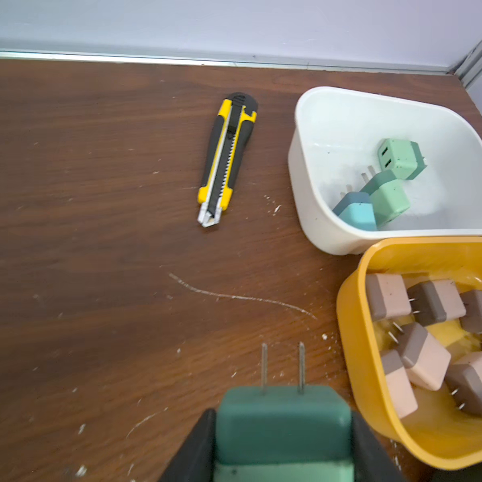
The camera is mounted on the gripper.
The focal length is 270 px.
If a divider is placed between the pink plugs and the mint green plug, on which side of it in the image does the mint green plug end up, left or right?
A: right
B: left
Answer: B
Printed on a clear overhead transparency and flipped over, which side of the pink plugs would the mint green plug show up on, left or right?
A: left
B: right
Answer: B
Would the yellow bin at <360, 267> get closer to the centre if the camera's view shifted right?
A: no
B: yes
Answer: B
